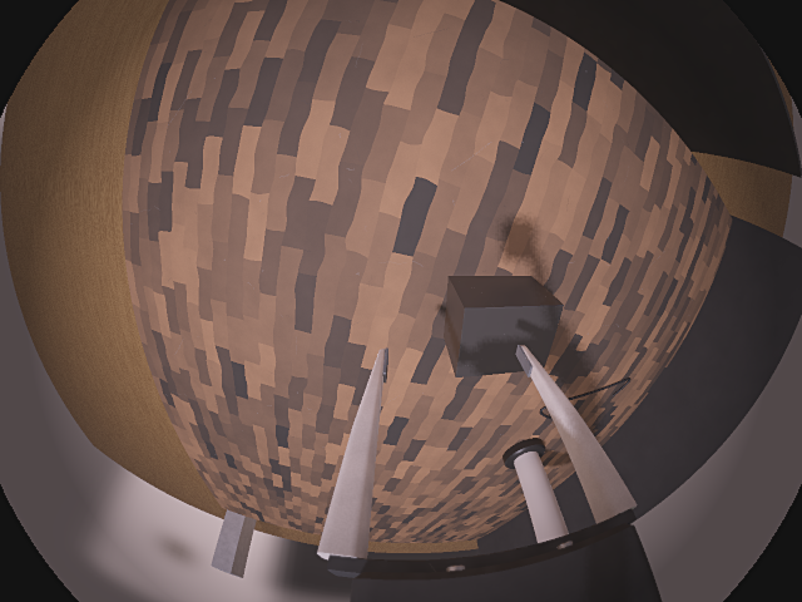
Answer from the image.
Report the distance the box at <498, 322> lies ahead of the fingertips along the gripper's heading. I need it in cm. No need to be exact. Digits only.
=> 6
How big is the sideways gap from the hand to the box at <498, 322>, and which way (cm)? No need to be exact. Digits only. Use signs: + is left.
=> -5
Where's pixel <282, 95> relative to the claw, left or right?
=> left
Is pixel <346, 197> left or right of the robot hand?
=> left
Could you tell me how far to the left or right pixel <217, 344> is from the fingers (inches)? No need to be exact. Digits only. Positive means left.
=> 11
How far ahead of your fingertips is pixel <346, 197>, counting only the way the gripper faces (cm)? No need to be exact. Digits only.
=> 13
